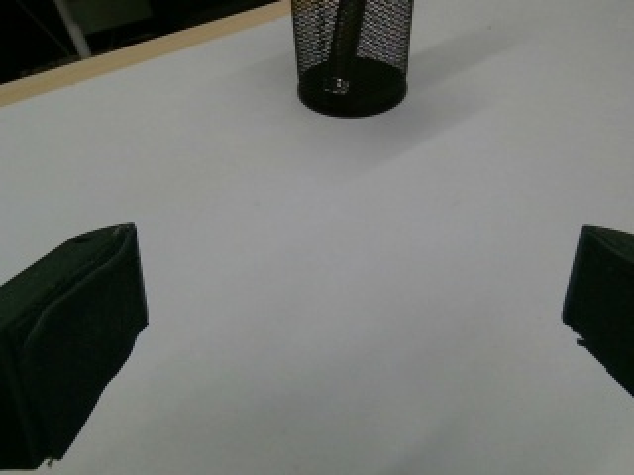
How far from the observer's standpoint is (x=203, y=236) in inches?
9.06

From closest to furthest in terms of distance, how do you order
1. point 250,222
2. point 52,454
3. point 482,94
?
point 52,454
point 250,222
point 482,94

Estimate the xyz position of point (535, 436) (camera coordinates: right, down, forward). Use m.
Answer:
(0.079, 0.072, 0.153)

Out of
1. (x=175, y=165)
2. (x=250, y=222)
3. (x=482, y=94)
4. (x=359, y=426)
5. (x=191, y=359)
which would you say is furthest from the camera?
(x=482, y=94)

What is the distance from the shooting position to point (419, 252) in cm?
21.5

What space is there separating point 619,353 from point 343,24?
0.784ft

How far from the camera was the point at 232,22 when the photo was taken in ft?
1.603

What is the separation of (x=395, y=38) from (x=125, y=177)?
0.628 feet

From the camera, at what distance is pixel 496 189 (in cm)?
24.4

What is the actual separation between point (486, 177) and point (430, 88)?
0.108m

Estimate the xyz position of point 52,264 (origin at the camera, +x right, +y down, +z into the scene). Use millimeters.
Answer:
(-46, 5, 75)

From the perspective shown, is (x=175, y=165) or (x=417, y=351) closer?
(x=417, y=351)

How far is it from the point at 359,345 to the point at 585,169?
7.10 inches

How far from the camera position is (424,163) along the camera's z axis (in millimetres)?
264

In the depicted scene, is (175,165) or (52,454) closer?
(52,454)

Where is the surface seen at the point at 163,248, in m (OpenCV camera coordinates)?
(-0.080, 0.006, 0.225)

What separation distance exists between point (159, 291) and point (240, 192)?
0.076m

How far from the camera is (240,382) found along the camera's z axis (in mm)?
173

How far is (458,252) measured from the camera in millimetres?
214

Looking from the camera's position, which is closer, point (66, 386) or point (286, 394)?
point (66, 386)

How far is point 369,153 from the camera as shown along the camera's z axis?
0.274 metres

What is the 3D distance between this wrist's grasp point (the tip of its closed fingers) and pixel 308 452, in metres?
0.088

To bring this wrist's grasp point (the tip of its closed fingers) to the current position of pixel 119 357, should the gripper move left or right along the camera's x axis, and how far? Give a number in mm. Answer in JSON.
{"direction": "left", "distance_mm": 50}

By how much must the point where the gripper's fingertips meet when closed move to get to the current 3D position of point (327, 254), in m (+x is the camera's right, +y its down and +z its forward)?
(-0.006, 0.006, 0.106)

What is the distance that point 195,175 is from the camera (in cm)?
26.7

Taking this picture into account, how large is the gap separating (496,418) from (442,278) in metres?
0.067

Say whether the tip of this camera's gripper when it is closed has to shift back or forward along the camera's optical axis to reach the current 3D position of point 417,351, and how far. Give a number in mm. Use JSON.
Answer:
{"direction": "forward", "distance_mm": 67}
